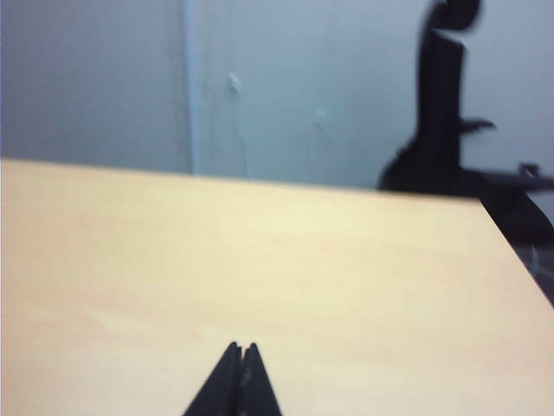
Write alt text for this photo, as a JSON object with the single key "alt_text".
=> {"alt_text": "A bare, light wood-coloured tabletop seen past the dark tips of a gripper, with a blurry black chair and a pale grey wall behind it."}
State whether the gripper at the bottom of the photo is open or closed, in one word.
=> Closed
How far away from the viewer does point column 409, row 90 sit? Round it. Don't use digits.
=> six feet
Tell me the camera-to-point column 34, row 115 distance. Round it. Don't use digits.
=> seven feet
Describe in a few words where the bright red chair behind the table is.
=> The chair is black, at the right.
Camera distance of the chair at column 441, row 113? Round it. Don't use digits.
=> four feet
